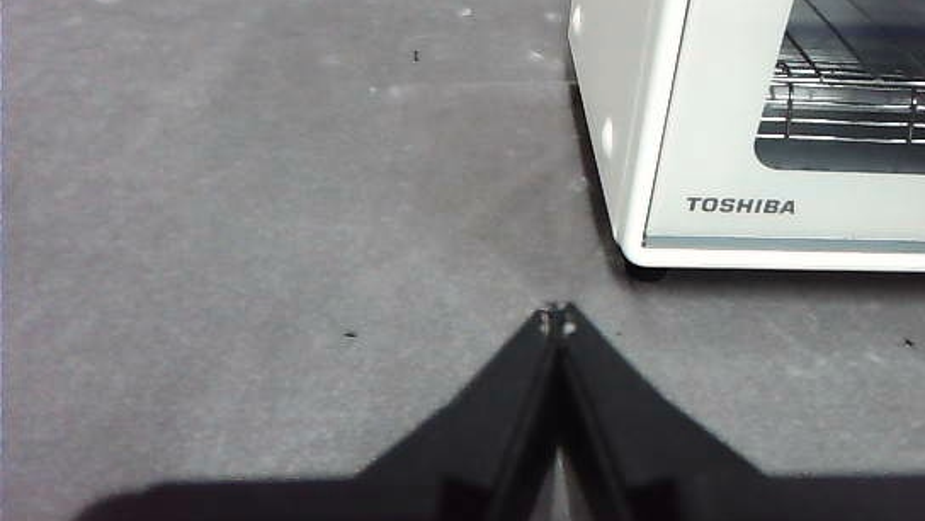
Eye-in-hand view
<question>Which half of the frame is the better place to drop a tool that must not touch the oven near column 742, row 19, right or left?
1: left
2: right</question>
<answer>1</answer>
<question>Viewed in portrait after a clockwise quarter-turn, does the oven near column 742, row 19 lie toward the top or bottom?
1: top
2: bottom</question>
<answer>2</answer>
